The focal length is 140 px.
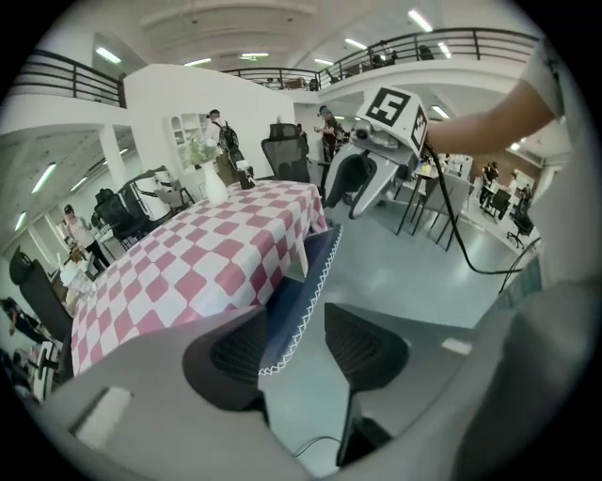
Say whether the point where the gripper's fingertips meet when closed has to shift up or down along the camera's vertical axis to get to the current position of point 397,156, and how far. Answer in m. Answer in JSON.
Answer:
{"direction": "up", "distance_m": 0.164}

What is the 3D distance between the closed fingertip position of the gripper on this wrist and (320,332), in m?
0.907

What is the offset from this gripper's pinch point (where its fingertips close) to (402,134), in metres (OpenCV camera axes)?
(0.119, -0.178, 0.013)

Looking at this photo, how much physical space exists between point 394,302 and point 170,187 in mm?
4024

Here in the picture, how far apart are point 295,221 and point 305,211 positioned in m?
0.098

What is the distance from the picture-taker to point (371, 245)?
1.381 meters

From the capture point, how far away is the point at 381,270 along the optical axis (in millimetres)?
1137

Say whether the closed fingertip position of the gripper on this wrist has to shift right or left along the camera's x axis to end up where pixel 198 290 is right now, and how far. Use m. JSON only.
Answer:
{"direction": "left", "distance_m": 0.219}

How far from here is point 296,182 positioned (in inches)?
30.14

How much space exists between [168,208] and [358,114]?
9.553 ft

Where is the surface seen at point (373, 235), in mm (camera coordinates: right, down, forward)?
(885, -31, 1497)

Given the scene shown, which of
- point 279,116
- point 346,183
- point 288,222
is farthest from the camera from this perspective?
point 279,116

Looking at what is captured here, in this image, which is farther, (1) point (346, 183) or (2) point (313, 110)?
(2) point (313, 110)

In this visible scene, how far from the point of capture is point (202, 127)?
2.101 m

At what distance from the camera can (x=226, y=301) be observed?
0.972ft

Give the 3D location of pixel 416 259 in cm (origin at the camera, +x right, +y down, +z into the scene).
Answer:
(119.9, 21.8, 116.1)

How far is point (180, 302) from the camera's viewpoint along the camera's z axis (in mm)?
236

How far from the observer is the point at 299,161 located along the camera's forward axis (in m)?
1.456

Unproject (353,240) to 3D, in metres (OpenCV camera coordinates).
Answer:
(0.616, 0.021, 1.470)

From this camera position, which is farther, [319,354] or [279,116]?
[279,116]

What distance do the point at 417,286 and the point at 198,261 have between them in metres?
1.478

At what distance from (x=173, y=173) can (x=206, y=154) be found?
10.008ft

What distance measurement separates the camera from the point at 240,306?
34.8cm

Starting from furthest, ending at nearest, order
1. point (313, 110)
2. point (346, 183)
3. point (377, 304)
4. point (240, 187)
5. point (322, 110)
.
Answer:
point (313, 110) → point (322, 110) → point (377, 304) → point (240, 187) → point (346, 183)

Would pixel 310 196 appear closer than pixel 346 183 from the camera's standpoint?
No

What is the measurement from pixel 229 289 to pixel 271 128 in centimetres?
149.0

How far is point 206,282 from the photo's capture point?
281mm
